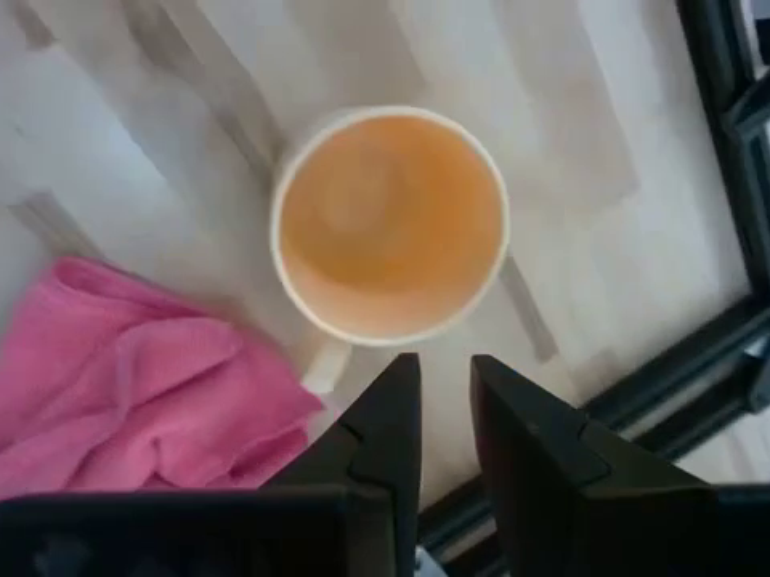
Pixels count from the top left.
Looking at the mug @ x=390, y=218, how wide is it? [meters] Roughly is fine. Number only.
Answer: 0.09
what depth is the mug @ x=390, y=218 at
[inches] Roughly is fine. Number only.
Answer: 11
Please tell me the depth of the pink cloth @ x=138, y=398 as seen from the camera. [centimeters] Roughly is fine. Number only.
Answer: 24
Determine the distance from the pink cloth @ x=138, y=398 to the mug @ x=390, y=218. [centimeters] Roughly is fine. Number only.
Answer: 15
